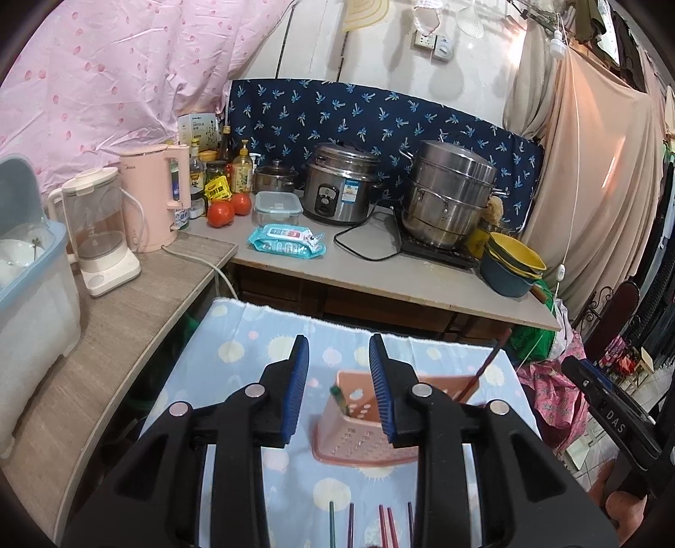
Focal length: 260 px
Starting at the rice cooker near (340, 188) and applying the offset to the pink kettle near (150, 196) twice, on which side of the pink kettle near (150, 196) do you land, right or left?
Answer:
left
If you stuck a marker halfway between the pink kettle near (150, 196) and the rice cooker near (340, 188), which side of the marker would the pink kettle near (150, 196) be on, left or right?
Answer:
left
